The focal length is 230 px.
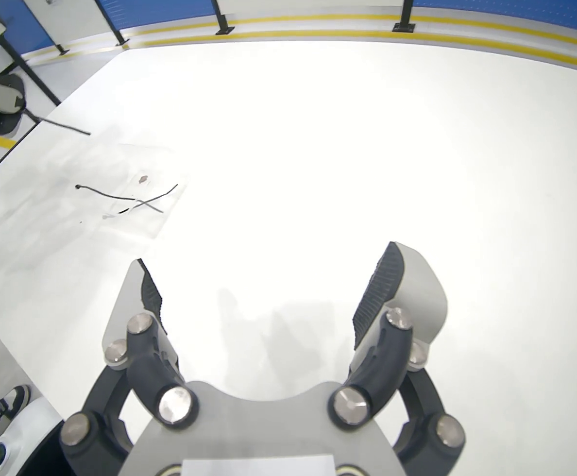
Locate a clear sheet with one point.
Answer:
[159, 173]

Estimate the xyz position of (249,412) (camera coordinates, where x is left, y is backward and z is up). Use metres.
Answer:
(0.010, -0.059, -0.045)

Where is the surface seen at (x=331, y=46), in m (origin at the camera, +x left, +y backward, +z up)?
(-0.072, -0.382, 0.320)

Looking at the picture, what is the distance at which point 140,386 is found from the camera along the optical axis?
62 millimetres

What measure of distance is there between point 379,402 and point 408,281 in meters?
0.040

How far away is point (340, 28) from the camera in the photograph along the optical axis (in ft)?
4.755

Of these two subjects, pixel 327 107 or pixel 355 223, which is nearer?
pixel 355 223

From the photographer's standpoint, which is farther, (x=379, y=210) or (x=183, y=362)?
(x=379, y=210)

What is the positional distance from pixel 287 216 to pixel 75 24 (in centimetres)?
332.5

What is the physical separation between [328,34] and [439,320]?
77.21 inches

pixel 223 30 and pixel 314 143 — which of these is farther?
pixel 223 30

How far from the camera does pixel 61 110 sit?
1.415 feet

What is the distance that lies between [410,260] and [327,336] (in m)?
0.116

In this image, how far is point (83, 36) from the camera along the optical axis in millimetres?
2012

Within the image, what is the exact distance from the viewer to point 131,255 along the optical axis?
24.2 centimetres

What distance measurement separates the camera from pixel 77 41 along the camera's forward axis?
208.4 cm

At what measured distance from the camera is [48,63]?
85.18 inches

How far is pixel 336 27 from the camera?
1465mm
